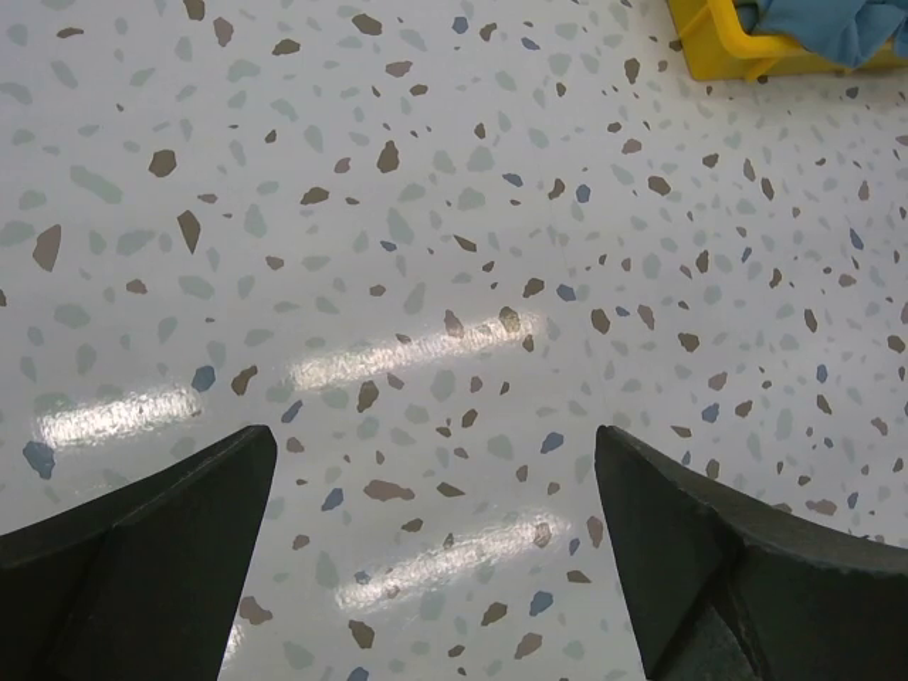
How far left/right must the TCP travel to sit in line with the yellow tray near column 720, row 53?
Answer:
216 mm to the right.
how far forward must the claw go to be level with the yellow tray
Answer:
384 mm.
